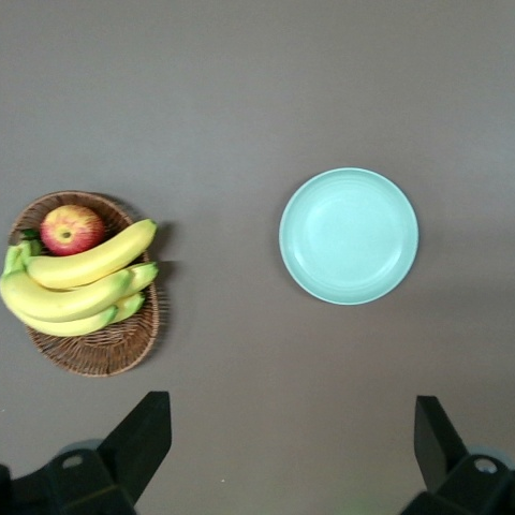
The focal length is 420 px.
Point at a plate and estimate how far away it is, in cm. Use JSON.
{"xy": [349, 233], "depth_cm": 62.2}
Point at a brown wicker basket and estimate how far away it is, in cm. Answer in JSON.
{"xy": [109, 351], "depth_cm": 64.3}
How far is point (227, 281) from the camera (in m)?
0.64
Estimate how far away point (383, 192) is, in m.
0.61
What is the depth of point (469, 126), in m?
0.60
